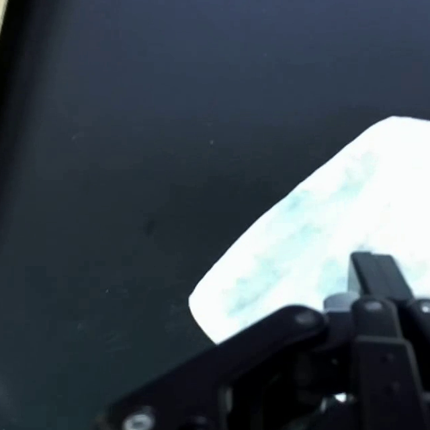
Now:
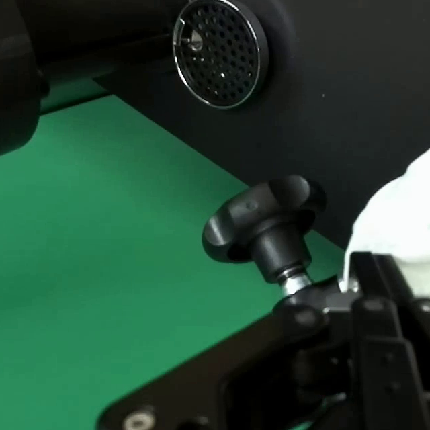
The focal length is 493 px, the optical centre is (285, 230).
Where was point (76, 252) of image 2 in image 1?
out of view
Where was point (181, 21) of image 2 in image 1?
out of view
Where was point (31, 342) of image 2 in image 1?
out of view
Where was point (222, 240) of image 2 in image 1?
out of view
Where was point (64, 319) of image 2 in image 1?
out of view
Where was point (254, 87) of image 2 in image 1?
out of view
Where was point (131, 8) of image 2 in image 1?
out of view
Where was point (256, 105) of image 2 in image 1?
out of view
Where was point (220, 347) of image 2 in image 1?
on the gripper
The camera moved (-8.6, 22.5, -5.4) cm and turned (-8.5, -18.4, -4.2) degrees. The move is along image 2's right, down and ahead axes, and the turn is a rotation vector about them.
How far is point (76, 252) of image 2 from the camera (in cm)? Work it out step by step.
In image 1: out of view, so can't triangulate
Estimated depth ≈ 60.9 cm
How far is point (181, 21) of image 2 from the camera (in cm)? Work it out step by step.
In image 1: out of view, so can't triangulate
Estimated depth ≈ 42.0 cm
